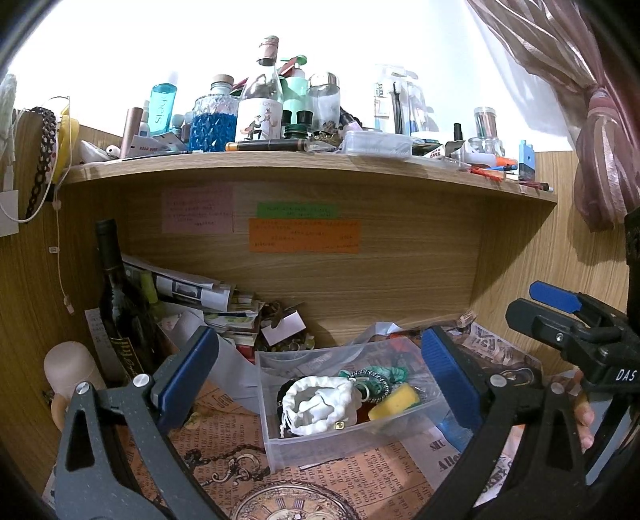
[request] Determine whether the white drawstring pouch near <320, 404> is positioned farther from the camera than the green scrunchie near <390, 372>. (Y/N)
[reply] N
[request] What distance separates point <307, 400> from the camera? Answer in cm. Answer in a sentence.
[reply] Seen from the camera, point <307, 400> lies at a depth of 24.2 cm.
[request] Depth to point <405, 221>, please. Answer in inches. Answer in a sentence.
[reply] The camera sees point <405, 221> at a depth of 18.5 in.
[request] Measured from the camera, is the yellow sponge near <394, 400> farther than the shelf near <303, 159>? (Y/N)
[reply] Y
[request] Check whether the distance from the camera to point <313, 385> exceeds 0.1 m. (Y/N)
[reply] Y
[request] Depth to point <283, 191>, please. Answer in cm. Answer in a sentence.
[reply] From where the picture was taken, point <283, 191> is about 42.2 cm away.
